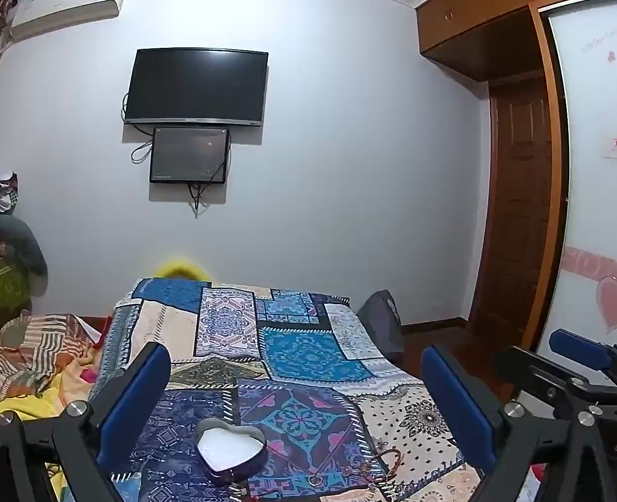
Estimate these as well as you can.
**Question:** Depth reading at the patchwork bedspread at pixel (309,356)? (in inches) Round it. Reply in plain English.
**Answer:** Along the camera's viewing axis, the patchwork bedspread at pixel (309,356) is 30 inches out.

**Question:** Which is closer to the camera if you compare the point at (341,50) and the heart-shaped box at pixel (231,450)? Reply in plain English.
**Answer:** In this photo, of the point at (341,50) and the heart-shaped box at pixel (231,450), the one closer to the camera is the heart-shaped box at pixel (231,450).

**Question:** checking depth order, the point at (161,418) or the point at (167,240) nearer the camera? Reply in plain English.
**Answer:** The nearer to the camera, of the point at (161,418) and the point at (167,240), is the point at (161,418).

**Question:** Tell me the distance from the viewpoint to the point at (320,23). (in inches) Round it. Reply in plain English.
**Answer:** Looking through the camera, the point at (320,23) is about 57 inches away.

